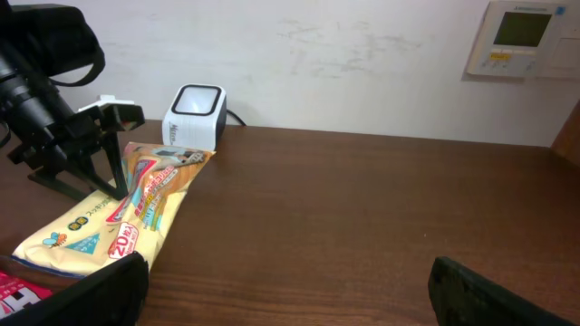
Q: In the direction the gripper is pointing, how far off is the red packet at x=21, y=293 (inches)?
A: 3.9in.
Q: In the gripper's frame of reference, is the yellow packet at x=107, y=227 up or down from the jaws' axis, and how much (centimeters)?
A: It's 11.5cm down.
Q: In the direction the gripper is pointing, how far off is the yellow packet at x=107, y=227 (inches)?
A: 6.8in.
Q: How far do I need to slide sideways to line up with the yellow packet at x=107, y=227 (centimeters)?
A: About 18.6cm to the left.
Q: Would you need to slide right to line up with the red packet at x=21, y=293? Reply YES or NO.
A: NO
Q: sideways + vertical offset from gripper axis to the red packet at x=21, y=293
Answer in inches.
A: You'd move 8.6in to the left and 5.0in down.
